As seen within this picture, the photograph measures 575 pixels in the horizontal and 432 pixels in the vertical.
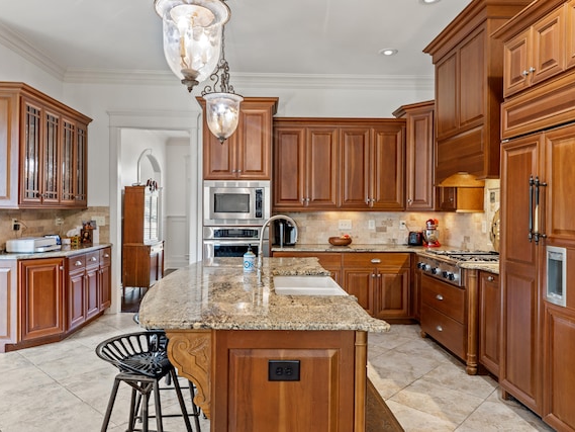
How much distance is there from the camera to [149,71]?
4873 millimetres

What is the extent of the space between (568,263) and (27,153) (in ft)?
14.1

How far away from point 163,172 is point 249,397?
7420mm

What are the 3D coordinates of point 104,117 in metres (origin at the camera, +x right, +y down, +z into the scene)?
(-2.30, -1.23, 4.94)

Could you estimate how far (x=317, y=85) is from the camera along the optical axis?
5106 millimetres

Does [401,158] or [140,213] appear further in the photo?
[140,213]

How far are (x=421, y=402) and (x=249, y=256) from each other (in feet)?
5.02

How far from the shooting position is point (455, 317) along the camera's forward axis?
3.40m

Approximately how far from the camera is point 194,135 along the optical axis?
16.3 feet

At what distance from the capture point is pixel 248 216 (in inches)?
178

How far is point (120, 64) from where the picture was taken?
4.68 meters

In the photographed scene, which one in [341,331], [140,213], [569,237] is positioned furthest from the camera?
[140,213]

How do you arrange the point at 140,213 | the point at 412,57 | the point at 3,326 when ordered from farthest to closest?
the point at 140,213 → the point at 412,57 → the point at 3,326

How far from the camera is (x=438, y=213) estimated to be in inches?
199

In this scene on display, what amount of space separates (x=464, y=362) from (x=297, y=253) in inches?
76.1

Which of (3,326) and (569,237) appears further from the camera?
(3,326)

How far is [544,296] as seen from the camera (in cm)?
232

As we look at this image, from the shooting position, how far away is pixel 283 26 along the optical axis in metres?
3.76

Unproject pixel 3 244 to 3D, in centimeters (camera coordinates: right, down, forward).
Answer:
(-274, 27, 375)

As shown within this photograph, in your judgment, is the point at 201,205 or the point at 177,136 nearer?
the point at 201,205

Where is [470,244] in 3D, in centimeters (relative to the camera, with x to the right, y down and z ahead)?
(197, 30, 433)

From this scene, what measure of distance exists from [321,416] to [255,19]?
3.31 m

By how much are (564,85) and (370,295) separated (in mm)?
2869
